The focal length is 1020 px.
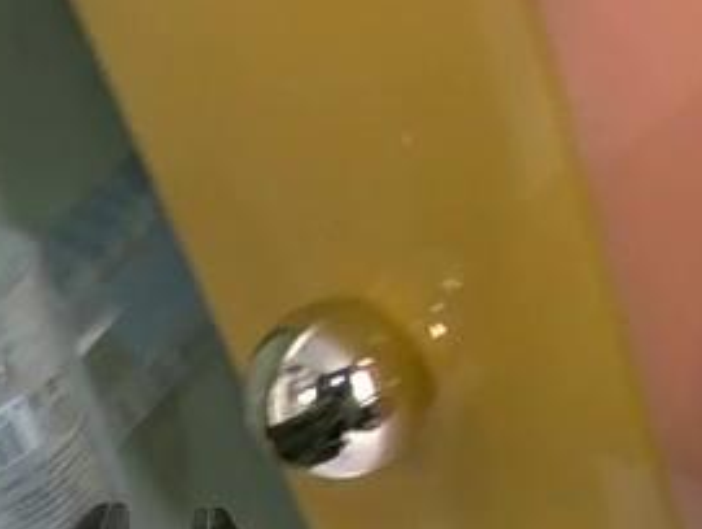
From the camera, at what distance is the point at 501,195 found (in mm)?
99

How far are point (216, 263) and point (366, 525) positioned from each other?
0.045m

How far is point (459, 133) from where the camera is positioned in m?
0.099

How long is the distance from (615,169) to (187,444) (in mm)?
151

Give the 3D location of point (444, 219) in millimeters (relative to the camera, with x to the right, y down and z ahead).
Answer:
(9, -4, 106)

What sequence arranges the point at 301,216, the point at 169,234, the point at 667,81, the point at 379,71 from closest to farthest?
the point at 667,81, the point at 379,71, the point at 301,216, the point at 169,234

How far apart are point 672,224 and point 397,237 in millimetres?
33

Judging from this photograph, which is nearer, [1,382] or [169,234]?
[1,382]

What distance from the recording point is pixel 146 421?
20.8 cm

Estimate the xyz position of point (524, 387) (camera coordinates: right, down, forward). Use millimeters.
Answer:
(18, 13, 109)

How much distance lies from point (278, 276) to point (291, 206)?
0.042ft

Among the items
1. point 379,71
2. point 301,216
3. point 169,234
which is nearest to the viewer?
point 379,71

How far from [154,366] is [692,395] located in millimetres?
130

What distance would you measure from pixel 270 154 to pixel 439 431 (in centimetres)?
3.9

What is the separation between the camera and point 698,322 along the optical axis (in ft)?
0.293

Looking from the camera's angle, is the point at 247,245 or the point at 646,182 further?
the point at 247,245

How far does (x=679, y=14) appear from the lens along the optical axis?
0.079m

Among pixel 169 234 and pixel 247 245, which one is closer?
pixel 247 245

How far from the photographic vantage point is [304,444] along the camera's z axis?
12.3 centimetres

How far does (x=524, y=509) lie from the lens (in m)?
0.118

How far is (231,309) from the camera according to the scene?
0.486 feet

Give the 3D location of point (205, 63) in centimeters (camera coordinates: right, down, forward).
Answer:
(-1.8, -2.4, 12.4)

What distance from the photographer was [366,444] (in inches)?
4.79
